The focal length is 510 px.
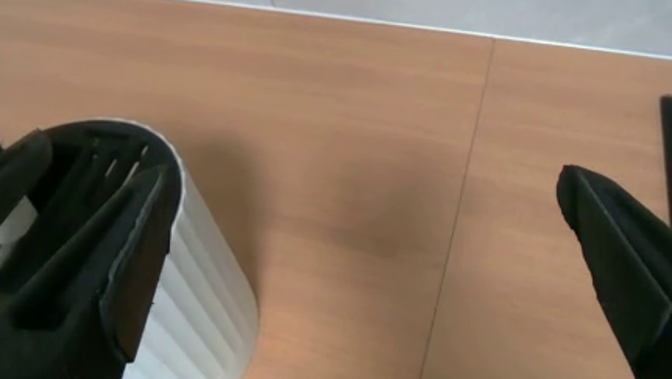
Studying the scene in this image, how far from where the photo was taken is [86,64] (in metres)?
0.723

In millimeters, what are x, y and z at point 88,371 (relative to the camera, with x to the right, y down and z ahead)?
(-39, 29, 79)

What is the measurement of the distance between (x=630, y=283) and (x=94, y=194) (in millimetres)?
288

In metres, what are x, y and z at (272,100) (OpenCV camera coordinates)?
(-0.081, -0.112, 0.641)

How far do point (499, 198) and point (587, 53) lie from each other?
270 millimetres

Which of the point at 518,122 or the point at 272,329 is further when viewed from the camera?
the point at 518,122

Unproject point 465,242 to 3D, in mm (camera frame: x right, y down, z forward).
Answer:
(125, 51, 496)

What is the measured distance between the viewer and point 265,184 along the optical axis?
0.558 metres

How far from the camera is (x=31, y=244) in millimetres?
286

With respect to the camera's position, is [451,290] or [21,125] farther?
[21,125]

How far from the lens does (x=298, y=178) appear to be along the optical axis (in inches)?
22.07

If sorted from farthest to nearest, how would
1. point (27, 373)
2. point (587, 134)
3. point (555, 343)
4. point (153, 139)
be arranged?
point (587, 134) > point (555, 343) > point (153, 139) > point (27, 373)

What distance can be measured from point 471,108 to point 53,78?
0.570m

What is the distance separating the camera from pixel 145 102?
661mm

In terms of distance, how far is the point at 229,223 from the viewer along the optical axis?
20.85 inches

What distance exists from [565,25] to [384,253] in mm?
387

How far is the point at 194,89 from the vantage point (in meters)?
0.668

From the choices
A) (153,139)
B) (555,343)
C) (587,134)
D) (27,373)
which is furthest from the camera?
(587,134)

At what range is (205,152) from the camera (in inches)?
23.52

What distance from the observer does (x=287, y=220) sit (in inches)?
20.80

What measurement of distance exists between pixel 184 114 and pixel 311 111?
160 millimetres

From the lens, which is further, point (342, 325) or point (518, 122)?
point (518, 122)

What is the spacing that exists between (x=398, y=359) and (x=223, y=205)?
0.796 ft
